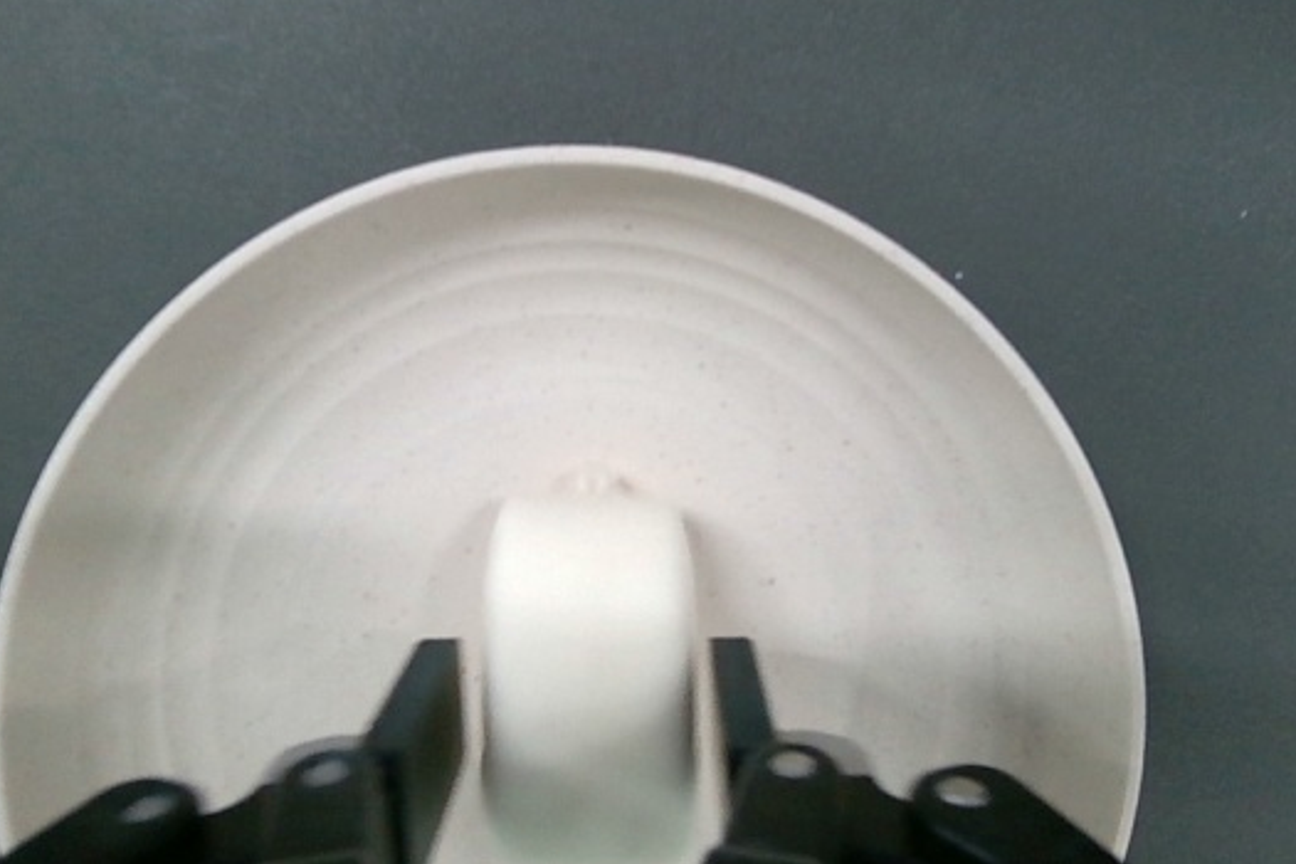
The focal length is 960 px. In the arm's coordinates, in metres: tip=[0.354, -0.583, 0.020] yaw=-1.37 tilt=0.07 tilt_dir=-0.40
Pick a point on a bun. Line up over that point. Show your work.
Bun: at (591, 633)
Where the gripper would land: (587, 732)
Gap right in the image: about 0.002 m
Gap up in the image: about 0.019 m
Image right, in the arm's axes = (cos(yaw), sin(yaw)) = (cos(-1.37), sin(-1.37)) = (0.199, -0.980)
Image up, in the arm's axes = (-sin(yaw), cos(yaw)) = (0.980, 0.199)
Move = gap right * image right + gap up * image up = 0.002 * (0.199, -0.980) + 0.019 * (0.980, 0.199) = (0.019, 0.002) m
Goal = tip + move = (0.354, -0.583) + (0.019, 0.002) = (0.373, -0.581) m
Distance to move = sqrt(0.019^2 + 0.002^2) = 0.019 m
Lined up already (within 0.02 m)? 0.019 < 0.02, so yes
